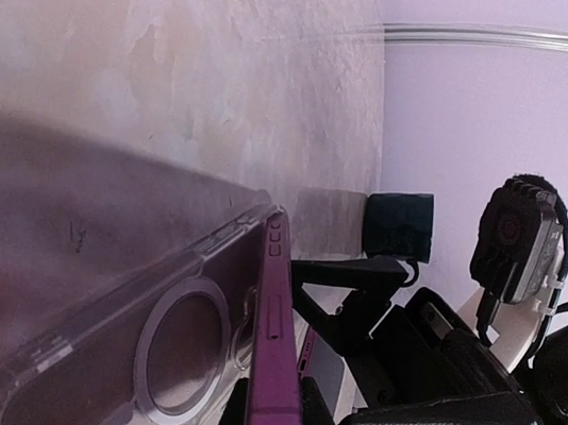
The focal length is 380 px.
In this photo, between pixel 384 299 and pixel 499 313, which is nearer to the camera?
pixel 499 313

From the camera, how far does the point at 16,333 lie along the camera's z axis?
0.206 ft

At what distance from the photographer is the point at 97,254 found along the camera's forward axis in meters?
0.09

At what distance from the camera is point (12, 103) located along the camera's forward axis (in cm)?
5.9

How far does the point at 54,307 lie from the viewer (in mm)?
73

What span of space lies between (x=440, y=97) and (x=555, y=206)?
56.6 cm

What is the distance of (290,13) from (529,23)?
62.9 cm

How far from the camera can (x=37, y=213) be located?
0.07 metres

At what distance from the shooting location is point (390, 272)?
0.20m

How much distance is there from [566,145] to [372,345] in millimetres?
606

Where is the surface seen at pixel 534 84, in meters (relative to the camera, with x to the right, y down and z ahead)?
(0.479, -0.240, 0.577)

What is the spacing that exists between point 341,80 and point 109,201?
10.57 inches

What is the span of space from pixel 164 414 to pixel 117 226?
0.07 m

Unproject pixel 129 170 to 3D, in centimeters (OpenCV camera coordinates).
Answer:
(-4.2, -1.1, 9.5)

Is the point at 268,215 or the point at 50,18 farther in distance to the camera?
the point at 268,215

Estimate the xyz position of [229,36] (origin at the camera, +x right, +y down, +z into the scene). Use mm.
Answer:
(-21, -70, 136)

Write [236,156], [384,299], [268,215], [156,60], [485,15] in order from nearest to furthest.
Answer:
[156,60], [236,156], [268,215], [384,299], [485,15]

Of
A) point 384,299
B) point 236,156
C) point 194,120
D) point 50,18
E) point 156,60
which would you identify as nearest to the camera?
point 50,18

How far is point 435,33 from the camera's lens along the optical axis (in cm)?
63.5

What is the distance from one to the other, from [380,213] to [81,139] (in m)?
0.41

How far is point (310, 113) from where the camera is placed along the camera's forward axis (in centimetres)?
23.6

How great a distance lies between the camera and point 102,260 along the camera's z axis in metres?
0.09
